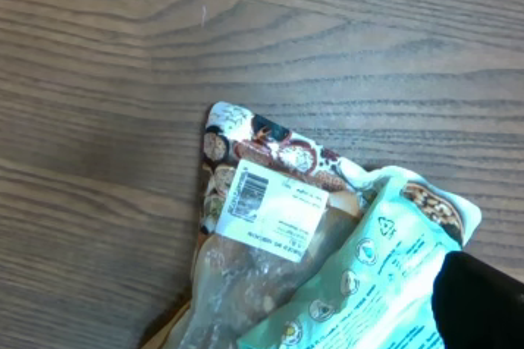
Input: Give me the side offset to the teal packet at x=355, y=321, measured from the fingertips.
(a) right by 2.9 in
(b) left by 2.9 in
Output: (a) right by 2.9 in
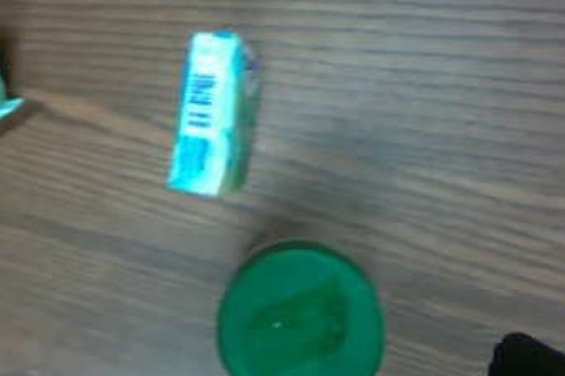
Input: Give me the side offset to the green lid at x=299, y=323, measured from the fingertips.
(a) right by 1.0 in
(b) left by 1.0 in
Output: (a) right by 1.0 in
